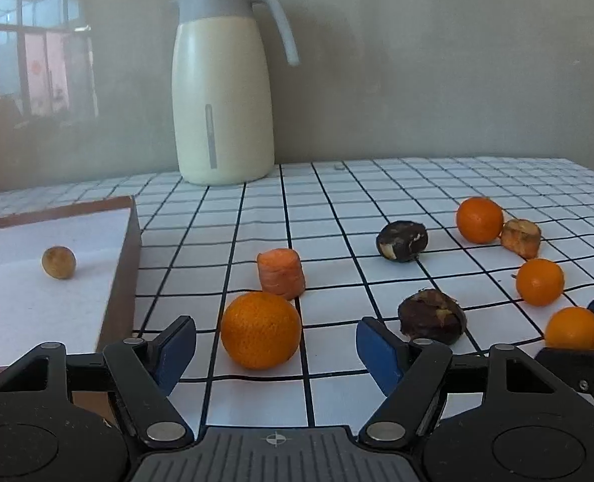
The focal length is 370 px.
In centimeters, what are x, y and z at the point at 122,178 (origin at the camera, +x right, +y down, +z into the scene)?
(-26.9, -9.7, 53.0)

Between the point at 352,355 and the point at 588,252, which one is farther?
the point at 588,252

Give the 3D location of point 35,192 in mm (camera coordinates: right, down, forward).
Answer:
(-419, -76, 492)

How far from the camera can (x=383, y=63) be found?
0.526 metres

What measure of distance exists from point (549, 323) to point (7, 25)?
81.7 cm

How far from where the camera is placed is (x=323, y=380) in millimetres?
169

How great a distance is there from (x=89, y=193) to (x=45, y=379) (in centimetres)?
46.3

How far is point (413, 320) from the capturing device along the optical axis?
0.183 meters

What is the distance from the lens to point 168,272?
26.9 centimetres

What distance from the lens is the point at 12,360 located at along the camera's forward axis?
0.164m

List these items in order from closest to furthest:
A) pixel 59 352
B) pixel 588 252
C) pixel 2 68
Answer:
pixel 59 352, pixel 588 252, pixel 2 68

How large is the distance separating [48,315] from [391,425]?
23.3 centimetres

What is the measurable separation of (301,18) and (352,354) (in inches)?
19.55

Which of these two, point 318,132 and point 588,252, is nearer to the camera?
point 588,252

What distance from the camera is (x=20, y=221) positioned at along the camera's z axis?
0.267 m

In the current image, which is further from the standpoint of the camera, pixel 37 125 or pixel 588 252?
pixel 37 125

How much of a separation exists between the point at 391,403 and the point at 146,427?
0.049 meters

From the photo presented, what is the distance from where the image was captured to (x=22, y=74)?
1.550 feet

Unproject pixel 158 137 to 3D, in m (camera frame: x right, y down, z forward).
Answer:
(-0.217, -0.163, 0.546)

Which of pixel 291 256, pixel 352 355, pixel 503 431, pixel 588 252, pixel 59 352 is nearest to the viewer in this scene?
pixel 503 431

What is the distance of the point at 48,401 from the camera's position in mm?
60

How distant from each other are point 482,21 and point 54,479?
71.2 cm

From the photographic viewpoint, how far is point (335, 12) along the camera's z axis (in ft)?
1.607
